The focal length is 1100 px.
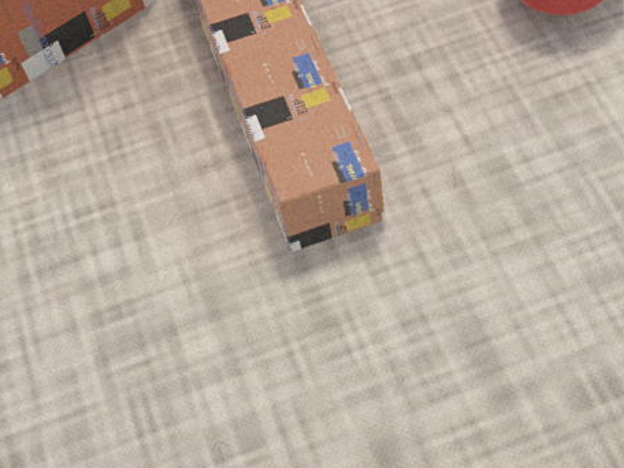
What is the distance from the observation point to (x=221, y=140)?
1.710 ft

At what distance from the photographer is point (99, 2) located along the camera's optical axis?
1.811ft

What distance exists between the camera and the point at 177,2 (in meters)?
0.58

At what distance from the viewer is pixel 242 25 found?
0.51 meters

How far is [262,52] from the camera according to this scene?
1.632 ft

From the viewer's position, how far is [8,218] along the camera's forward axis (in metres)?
0.51

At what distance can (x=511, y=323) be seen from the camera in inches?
17.72

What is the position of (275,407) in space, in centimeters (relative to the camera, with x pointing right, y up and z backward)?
(-1.5, -7.0, -44.1)

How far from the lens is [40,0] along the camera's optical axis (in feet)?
1.73

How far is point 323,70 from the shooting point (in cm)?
48.8
